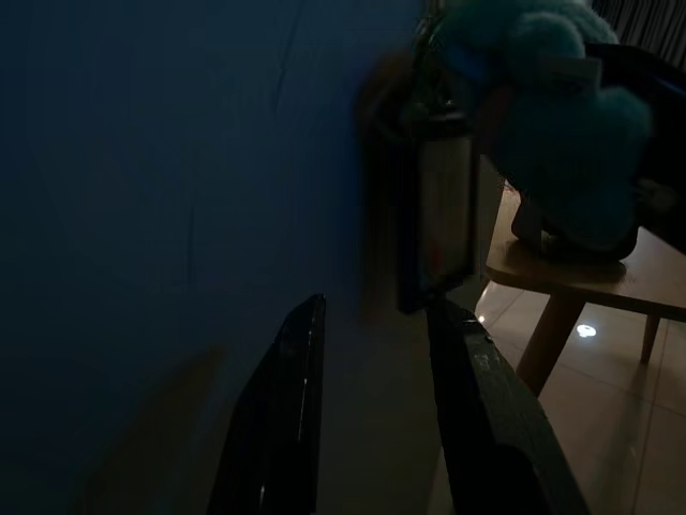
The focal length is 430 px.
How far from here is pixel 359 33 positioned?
6.58 inches

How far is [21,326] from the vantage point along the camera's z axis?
97 millimetres

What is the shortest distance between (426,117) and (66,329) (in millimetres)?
158

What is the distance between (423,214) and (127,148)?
140mm

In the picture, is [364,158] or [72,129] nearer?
[72,129]

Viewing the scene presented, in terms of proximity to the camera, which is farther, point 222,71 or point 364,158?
point 364,158

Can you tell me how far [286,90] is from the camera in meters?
0.14

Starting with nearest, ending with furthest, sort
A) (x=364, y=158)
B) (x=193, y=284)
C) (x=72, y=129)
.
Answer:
(x=72, y=129) < (x=193, y=284) < (x=364, y=158)

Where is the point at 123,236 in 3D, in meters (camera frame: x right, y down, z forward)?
(-0.057, -0.006, 0.111)

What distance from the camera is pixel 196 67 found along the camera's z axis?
11.4 cm

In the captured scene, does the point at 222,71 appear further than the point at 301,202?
No

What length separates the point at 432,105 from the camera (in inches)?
7.68

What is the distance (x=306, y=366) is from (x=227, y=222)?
71mm

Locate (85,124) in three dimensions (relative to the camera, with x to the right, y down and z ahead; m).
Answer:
(-0.057, -0.030, 0.095)

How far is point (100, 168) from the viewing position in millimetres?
101

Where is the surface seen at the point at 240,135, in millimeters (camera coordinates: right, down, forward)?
(-32, -38, 133)

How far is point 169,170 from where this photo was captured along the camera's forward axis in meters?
0.12

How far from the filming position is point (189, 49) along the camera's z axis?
0.363 ft

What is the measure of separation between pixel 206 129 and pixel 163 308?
0.05 m

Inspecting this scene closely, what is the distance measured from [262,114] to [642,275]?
59.6cm

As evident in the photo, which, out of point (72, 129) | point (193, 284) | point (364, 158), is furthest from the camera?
point (364, 158)

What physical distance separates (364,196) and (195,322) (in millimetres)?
101

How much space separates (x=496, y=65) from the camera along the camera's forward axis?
0.15 metres
